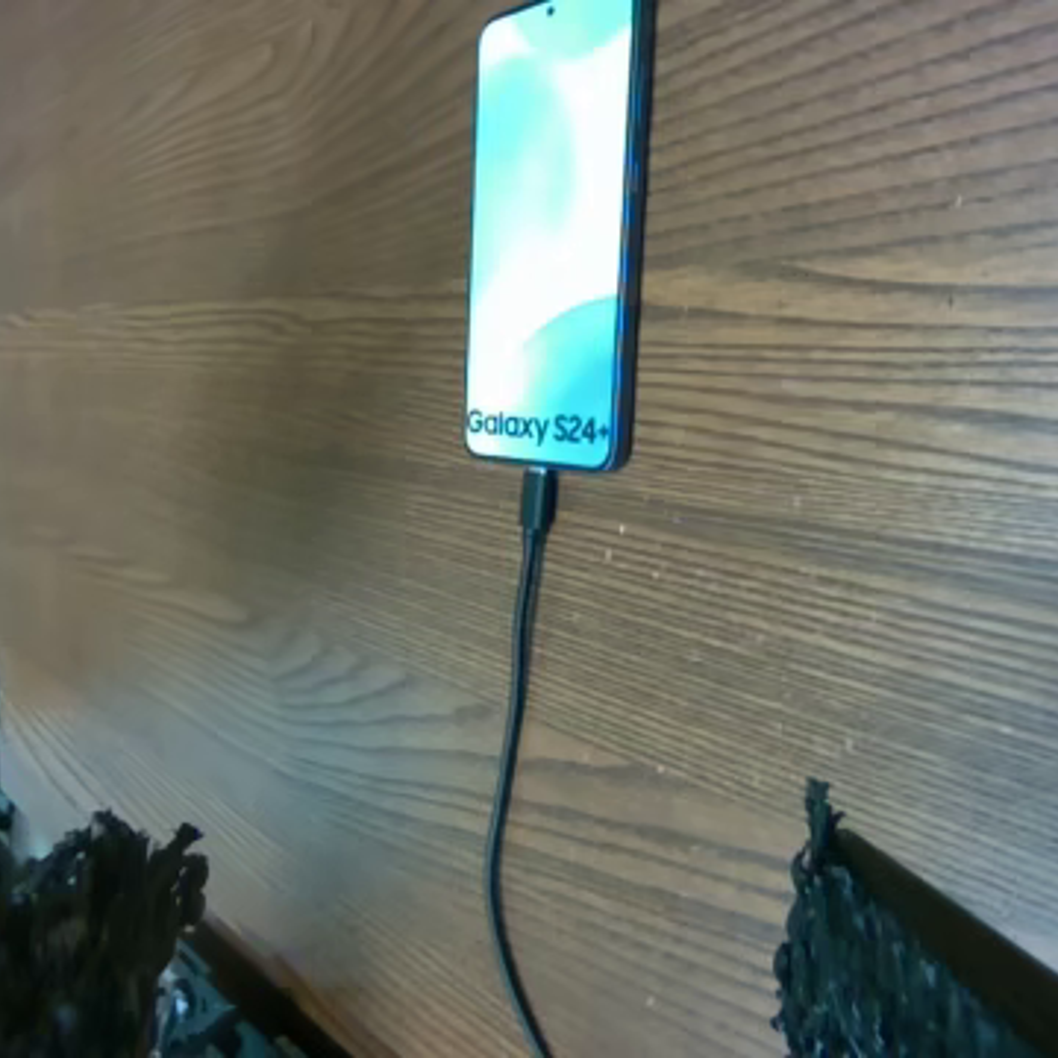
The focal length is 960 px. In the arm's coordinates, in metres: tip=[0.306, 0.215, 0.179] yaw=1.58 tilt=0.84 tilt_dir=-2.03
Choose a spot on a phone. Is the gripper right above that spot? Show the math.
Phone: at (568, 48)
Spot straight below the gripper: (1055, 627)
Gap right in the image: about -0.149 m
Gap up in the image: about 0.174 m
Image right, in the arm's axes = (cos(yaw), sin(yaw)) = (cos(1.58), sin(1.58)) = (-0.009, 1.000)
Image up, in the arm's axes = (-sin(yaw), cos(yaw)) = (-1.000, -0.009)
Move = gap right * image right + gap up * image up = -0.149 * (-0.009, 1.000) + 0.174 * (-1.000, -0.009) = (-0.173, -0.151) m
Goal = tip + move = (0.306, 0.215) + (-0.173, -0.151) = (0.133, 0.064) m
Length of the move = sqrt((-0.173)^2 + (-0.151)^2) = 0.230 m
Lined up (within 0.02 m)? 0.230 >= 0.02, so no
